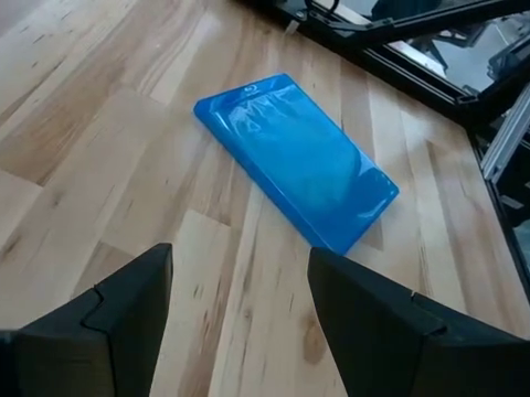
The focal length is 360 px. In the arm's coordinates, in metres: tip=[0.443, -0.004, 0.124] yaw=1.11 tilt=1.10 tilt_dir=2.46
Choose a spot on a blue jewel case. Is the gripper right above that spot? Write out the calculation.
Blue jewel case: at (296, 159)
Spot straight below the gripper: (150, 365)
Error right in the picture: about 0.104 m
Error up in the picture: about 0.178 m
Picture right, in the arm's axes = (cos(yaw), sin(yaw)) = (cos(1.11), sin(1.11)) = (0.445, 0.896)
Picture up, in the arm's axes = (-sin(yaw), cos(yaw)) = (-0.896, 0.445)
Move = error right * picture right + error up * picture up = 0.104 * (0.445, 0.896) + 0.178 * (-0.896, 0.445) = (-0.113, 0.172) m
New position = tip + move = (0.443, -0.004) + (-0.113, 0.172) = (0.330, 0.168) m
Distance to move = sqrt((-0.113)^2 + 0.172^2) = 0.206 m
Lined up (within 0.02 m)? 0.206 >= 0.02, so no
